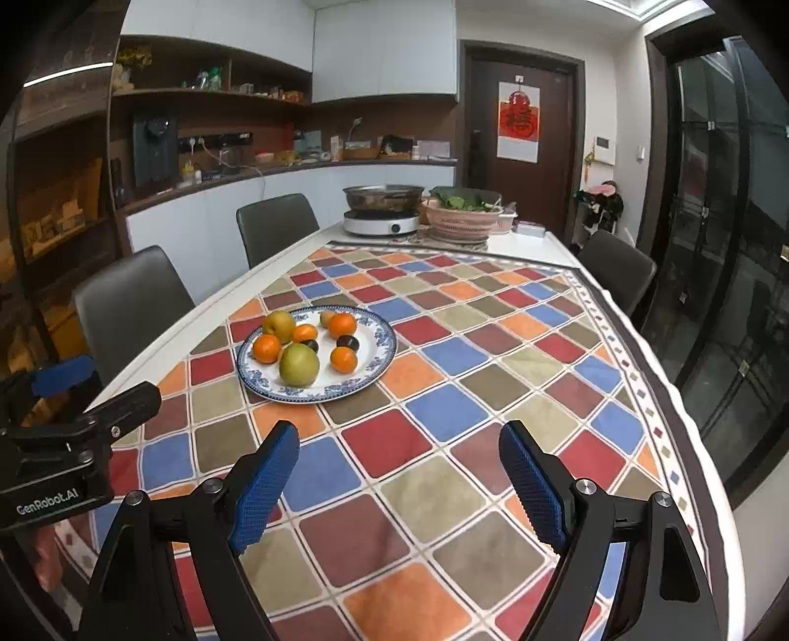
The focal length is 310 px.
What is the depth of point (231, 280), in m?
1.210
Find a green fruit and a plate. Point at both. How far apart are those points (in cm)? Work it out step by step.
Green fruit: at (300, 364), depth: about 32.5 cm
Plate: at (376, 337), depth: about 42.2 cm
Difference across the image: about 8.4 cm
Depth difference = 42.2 - 32.5 = 9.7 cm
Total distance = sqrt(difference across the image^2 + depth difference^2) = sqrt(8.4^2 + 9.7^2) = 12.8 cm
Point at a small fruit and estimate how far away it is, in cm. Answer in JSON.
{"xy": [343, 357], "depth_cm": 35.6}
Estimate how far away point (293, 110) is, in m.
1.749
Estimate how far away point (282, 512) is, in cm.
21.4
